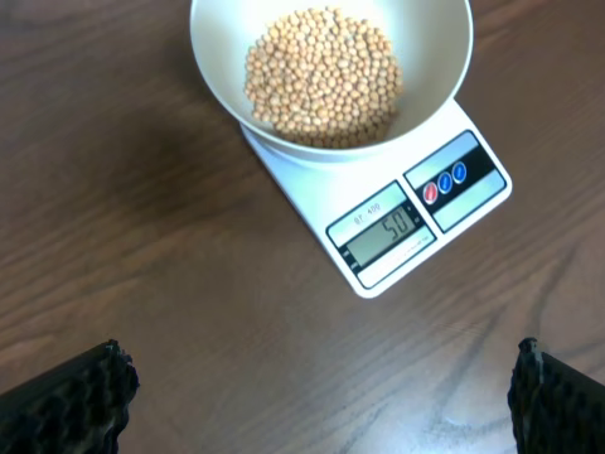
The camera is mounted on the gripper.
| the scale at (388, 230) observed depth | 301 mm |
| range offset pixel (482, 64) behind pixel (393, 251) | 48 mm |
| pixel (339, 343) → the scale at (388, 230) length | 92 mm |
